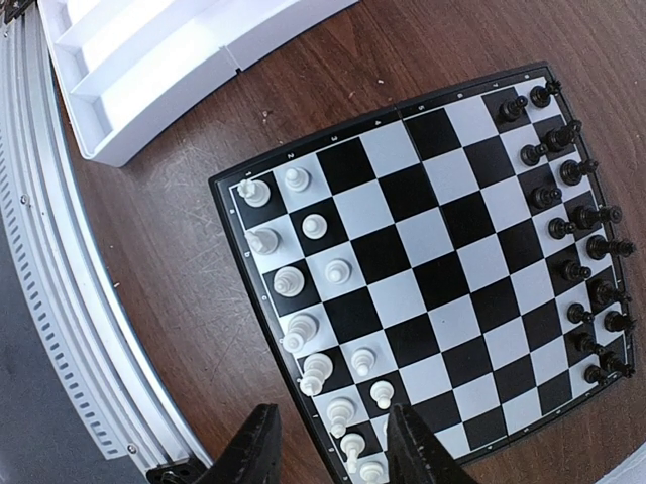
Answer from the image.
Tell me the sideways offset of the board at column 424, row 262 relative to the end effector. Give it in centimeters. Right 6.1 centimetres.
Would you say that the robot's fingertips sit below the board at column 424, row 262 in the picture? Yes.
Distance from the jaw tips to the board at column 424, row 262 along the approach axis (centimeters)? 13.3 centimetres.
